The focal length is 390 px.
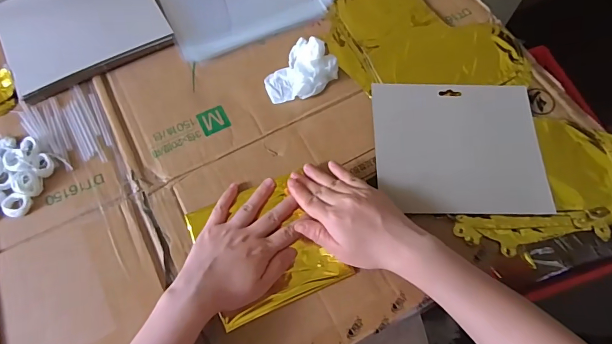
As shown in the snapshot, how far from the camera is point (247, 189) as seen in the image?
445 millimetres

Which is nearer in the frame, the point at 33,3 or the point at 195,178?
the point at 195,178

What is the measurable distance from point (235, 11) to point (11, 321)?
444 millimetres

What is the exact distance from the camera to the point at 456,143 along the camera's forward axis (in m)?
0.466

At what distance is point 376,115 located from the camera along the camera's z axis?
47.5cm

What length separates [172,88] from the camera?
495 mm

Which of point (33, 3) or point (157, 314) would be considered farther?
point (33, 3)

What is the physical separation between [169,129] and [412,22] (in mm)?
349

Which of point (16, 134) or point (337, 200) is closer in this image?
point (337, 200)

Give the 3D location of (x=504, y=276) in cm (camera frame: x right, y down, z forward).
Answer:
(37.7, 19.9, 74.9)

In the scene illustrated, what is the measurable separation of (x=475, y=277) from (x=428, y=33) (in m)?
0.330

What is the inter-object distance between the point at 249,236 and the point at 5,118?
34.6 cm

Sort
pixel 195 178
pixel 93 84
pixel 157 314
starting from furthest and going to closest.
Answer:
pixel 93 84
pixel 195 178
pixel 157 314

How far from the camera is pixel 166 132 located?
472 mm

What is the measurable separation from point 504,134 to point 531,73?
11.0 cm

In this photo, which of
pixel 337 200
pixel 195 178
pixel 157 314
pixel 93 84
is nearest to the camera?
pixel 157 314

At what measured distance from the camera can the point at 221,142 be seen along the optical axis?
0.469 meters

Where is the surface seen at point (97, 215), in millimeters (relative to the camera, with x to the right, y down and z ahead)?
(-229, 48, 432)

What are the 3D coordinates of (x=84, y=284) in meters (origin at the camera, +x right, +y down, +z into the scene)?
(-0.226, 0.115, 0.402)

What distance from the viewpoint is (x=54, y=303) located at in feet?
1.294

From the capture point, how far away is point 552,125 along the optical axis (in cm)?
47.4

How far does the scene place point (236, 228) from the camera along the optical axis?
40.7cm

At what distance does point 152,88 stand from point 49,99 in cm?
12.6
